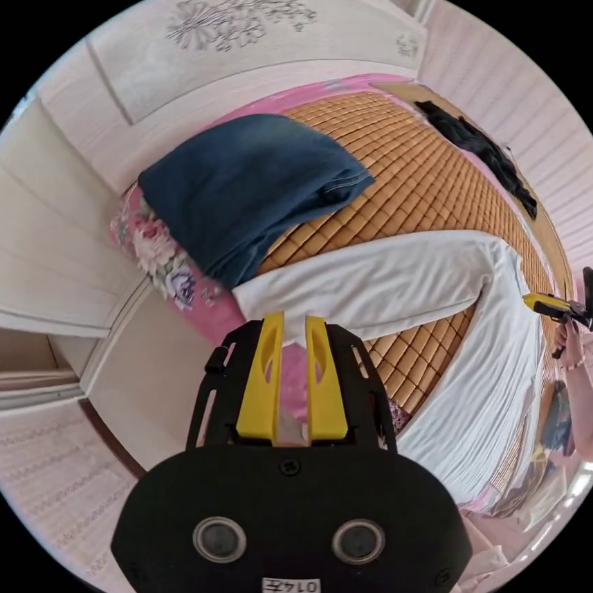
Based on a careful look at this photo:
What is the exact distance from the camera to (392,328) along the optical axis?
0.822ft

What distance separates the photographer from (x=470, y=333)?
254 millimetres

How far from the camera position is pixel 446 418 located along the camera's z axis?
227 millimetres

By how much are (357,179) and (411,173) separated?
0.726 feet

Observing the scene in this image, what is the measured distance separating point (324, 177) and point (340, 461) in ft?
0.872

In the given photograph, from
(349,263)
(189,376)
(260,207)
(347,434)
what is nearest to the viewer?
(347,434)

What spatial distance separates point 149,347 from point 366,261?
3.005 feet

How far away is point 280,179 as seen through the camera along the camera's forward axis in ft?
0.728

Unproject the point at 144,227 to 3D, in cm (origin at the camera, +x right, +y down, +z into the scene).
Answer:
(-26.0, -12.5, 26.6)

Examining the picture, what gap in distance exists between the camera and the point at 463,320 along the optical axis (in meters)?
0.266

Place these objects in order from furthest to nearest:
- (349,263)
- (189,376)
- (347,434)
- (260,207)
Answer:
(189,376) > (349,263) > (260,207) > (347,434)

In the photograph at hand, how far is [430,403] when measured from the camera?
226 mm

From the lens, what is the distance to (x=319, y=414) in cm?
6.3

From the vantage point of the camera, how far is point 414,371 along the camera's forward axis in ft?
0.791

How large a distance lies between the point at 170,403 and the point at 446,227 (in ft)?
3.610

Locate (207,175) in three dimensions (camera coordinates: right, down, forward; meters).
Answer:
(-0.121, -0.169, 0.227)

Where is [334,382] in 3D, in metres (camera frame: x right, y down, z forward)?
(0.016, 0.036, 0.076)

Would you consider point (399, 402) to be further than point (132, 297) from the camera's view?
No

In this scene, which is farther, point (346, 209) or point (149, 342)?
point (149, 342)

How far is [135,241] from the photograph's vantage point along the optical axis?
0.272 meters

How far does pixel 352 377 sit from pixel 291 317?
17.2 centimetres

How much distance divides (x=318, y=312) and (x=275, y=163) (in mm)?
210
